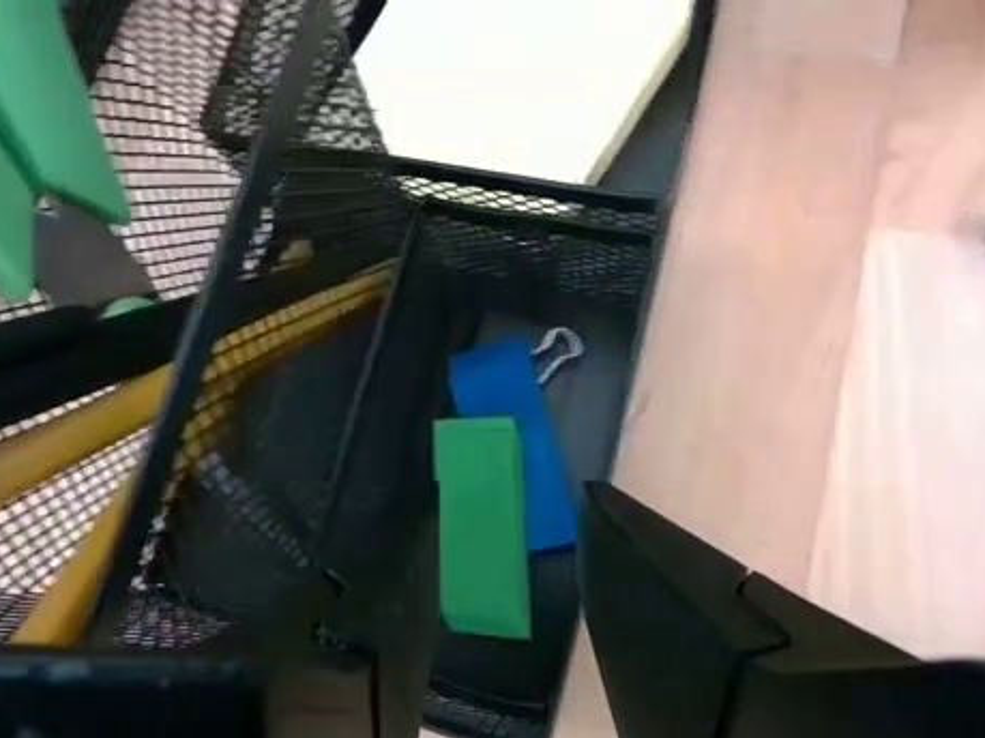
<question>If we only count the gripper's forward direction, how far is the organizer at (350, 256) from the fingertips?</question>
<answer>approximately 4.6 cm</answer>
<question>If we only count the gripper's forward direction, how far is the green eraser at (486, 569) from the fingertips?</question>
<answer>approximately 4.0 cm</answer>
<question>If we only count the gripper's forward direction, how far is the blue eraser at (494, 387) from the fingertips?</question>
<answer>approximately 6.5 cm</answer>
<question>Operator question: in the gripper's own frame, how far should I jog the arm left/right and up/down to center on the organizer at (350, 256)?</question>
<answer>3.0 cm left, 3.3 cm up</answer>
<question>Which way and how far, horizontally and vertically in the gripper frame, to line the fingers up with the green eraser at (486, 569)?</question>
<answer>0.1 cm left, 3.7 cm down</answer>
